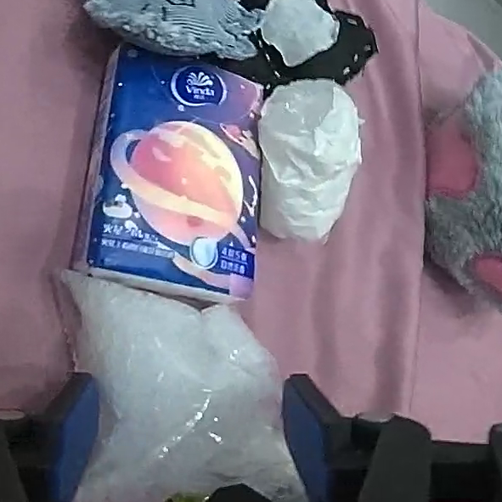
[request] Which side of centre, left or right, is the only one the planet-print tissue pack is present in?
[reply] left
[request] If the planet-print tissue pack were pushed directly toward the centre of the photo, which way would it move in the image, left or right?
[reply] right
